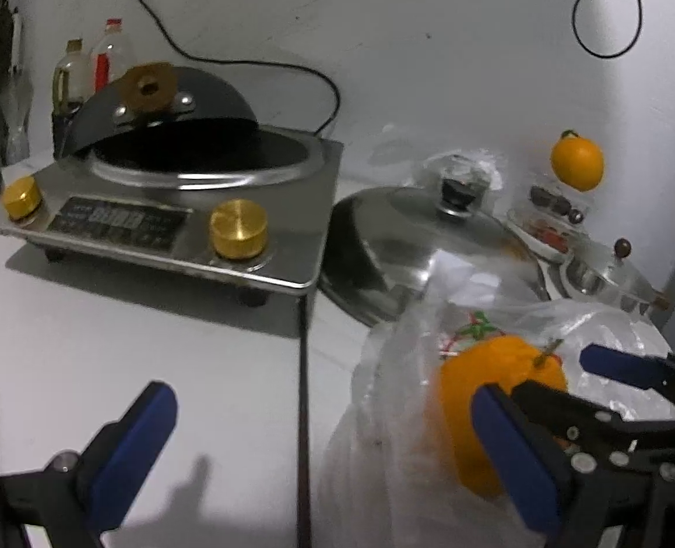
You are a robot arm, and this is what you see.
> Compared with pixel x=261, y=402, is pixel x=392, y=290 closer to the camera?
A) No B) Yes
A
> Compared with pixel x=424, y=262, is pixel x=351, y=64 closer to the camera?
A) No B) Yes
A
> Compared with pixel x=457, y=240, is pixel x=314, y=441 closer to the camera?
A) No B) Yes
B
